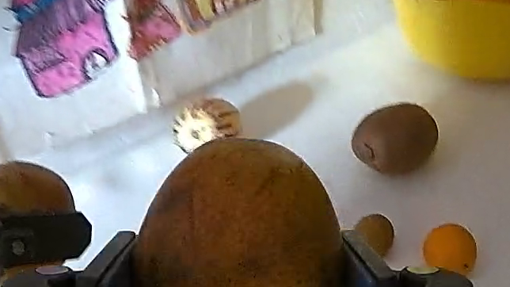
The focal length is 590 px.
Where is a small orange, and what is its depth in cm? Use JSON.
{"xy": [449, 244], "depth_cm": 33.2}
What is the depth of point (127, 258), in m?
0.122
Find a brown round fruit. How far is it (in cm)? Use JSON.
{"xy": [391, 141], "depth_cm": 41.0}
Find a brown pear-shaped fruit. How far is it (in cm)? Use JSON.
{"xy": [237, 251], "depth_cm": 11.3}
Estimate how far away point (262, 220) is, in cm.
11.7
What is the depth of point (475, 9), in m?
0.431
